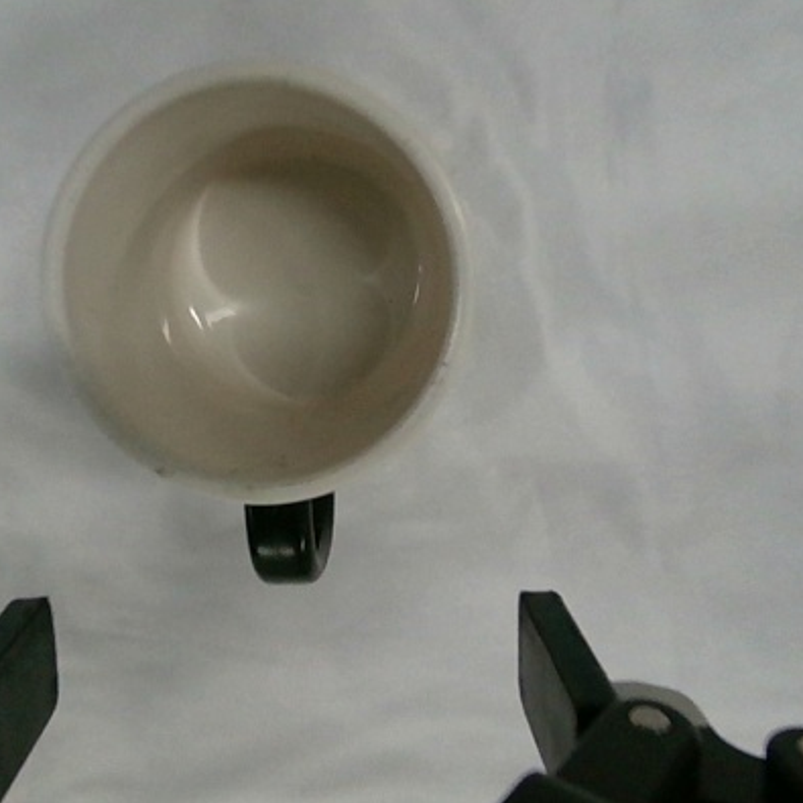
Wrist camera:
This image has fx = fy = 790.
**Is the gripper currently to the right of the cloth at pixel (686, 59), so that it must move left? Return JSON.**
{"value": false}

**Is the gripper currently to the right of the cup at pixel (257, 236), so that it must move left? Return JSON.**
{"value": true}

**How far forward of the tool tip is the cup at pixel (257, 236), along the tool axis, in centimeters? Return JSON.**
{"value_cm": 7.9}

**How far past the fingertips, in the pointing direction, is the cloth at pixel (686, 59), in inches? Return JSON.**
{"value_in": 3.2}

